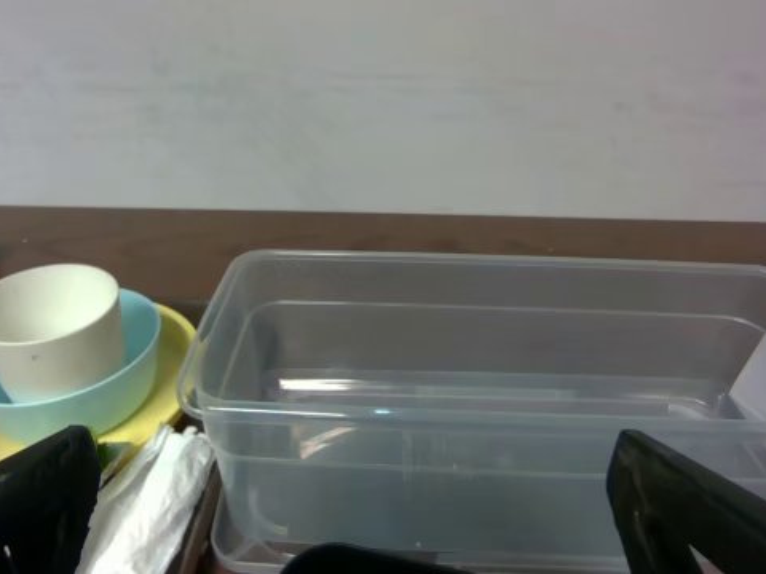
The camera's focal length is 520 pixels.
How far must I translate sideways so my jaws align with the cup?
[A] 18.3 centimeters to the right
[B] 18.3 centimeters to the left
Answer: B
Q: lateral offset of the white napkin @ [147, 501] from the end effector's fingertips.
[A] 9.7 centimeters to the left
[B] 9.7 centimeters to the right
Answer: A
In gripper-forward terms, how far away is the white napkin @ [147, 501] from the tips?
[A] 11.1 centimeters
[B] 22.6 centimeters
Answer: A
Is moving up or moving down in the wrist cam view what aims the gripper at the white napkin @ [147, 501]?
[A] down
[B] up
Answer: A
What's the approach distance from the fingertips to the cup?
[A] 19.6 centimeters
[B] 28.7 centimeters
Answer: A
